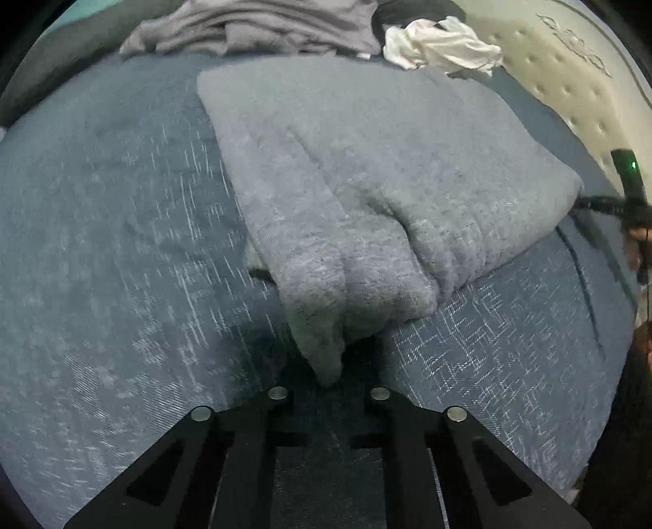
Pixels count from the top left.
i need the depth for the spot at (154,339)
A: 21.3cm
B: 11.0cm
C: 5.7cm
B
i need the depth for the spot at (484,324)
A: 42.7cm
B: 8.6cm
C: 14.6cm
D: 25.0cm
C
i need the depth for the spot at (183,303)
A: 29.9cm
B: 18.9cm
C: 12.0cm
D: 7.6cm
C
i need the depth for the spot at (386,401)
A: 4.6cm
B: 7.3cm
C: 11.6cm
B
